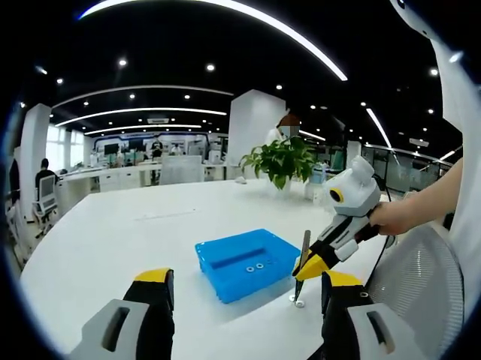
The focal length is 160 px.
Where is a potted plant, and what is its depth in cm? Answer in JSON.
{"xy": [284, 159], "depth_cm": 73.2}
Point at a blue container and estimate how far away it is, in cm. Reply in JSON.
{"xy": [241, 264], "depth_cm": 30.9}
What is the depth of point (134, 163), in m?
4.042
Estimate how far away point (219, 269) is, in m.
0.285
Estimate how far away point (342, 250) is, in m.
0.175
